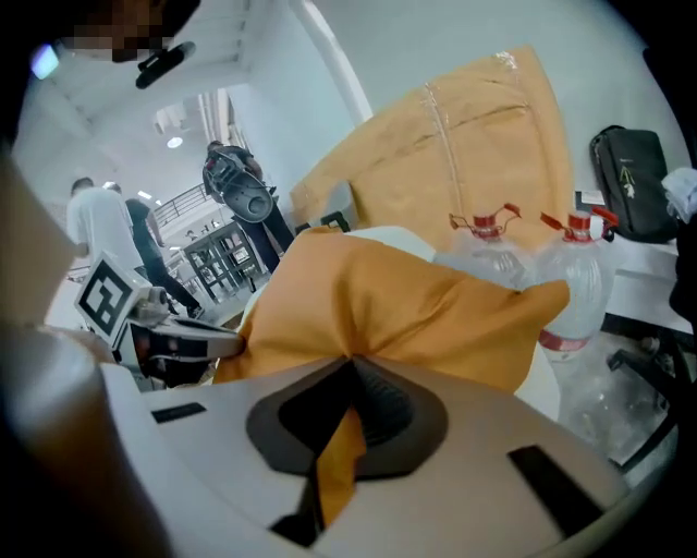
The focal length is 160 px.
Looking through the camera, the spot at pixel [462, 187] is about 20.1 in away.
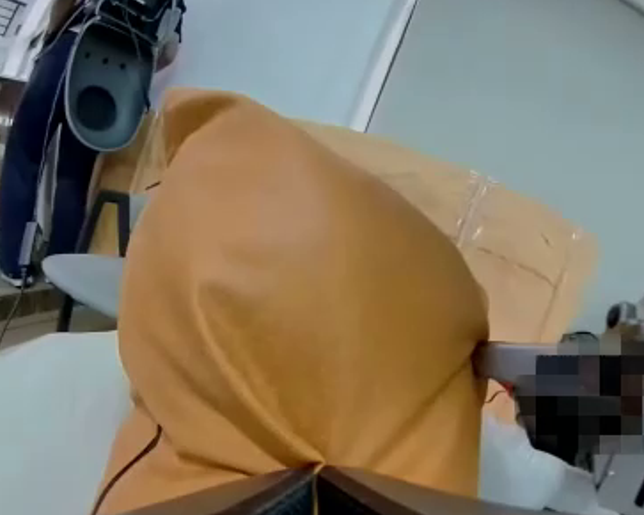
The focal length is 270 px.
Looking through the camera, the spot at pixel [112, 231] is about 32.2 in away.
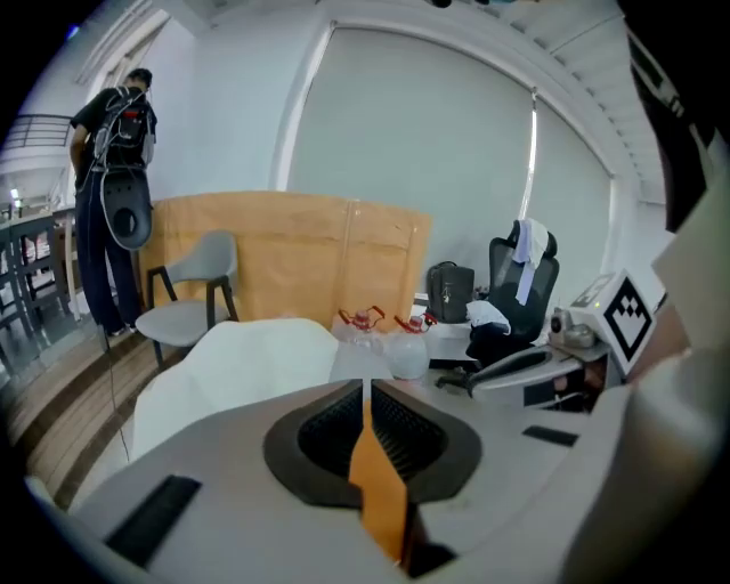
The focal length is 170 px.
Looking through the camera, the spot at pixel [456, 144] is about 33.6 in away.
